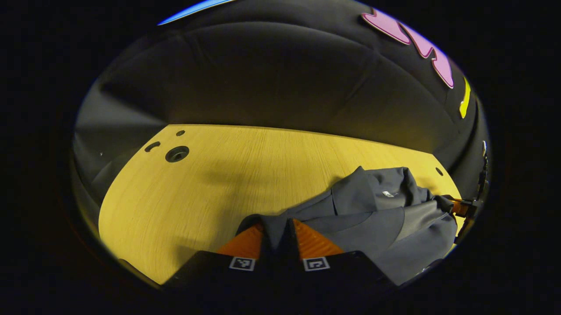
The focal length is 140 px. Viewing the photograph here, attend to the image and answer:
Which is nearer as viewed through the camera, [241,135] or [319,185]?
[319,185]

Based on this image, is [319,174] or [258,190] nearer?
[258,190]

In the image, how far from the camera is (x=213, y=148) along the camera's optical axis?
0.807 ft

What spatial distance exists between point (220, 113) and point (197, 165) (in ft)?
0.458

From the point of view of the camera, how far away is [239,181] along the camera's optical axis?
0.656 feet

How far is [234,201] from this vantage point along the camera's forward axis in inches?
6.85

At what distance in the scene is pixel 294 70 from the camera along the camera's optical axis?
18.1 cm

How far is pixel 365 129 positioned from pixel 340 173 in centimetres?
16.9

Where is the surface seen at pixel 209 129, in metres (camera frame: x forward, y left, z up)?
(0.293, 0.165, 0.087)

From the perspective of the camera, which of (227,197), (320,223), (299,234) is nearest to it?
(299,234)

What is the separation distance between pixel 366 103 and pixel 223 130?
31.8cm

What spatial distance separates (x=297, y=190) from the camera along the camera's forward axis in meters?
0.200

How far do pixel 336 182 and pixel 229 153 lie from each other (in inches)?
7.47

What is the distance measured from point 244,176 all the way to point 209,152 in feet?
0.308

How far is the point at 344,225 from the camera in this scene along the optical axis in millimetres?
145

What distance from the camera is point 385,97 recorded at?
0.203 meters

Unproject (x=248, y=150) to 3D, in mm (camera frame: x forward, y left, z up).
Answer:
(253, 58, 24)

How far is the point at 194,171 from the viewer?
0.654ft

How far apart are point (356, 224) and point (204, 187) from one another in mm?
218

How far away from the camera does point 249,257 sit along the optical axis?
6.7 centimetres

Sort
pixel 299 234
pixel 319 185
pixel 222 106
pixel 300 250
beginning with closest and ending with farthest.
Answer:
pixel 300 250 < pixel 299 234 < pixel 319 185 < pixel 222 106

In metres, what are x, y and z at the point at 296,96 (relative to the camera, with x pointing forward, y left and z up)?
(0.231, -0.030, 0.136)

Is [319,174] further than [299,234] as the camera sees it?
Yes
